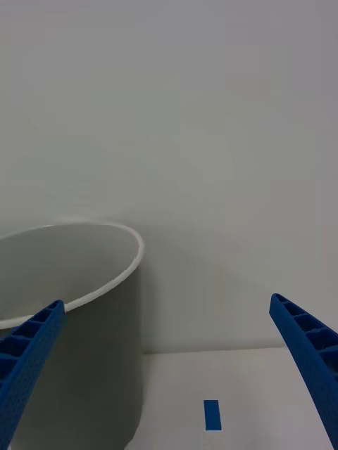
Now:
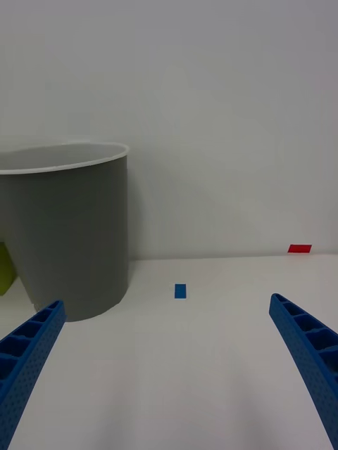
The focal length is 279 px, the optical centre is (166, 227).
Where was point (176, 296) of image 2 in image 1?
[207, 425]
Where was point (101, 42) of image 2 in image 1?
[104, 104]
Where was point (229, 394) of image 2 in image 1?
out of view
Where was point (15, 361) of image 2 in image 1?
on the gripper
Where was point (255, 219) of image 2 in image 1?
[298, 303]
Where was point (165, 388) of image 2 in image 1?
out of view
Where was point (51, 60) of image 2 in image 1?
[42, 127]
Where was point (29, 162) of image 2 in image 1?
[15, 251]
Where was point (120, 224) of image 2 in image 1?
[132, 346]
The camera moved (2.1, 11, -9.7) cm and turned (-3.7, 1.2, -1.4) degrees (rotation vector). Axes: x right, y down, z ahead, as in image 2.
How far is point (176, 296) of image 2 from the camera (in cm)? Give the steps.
In image 1: (207, 425)
Lens distortion: too large to triangulate
Depth by eye ≈ 44.8 cm
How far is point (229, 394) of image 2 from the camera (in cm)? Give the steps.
In image 1: out of view, so can't triangulate
Depth by eye ≈ 29.6 cm
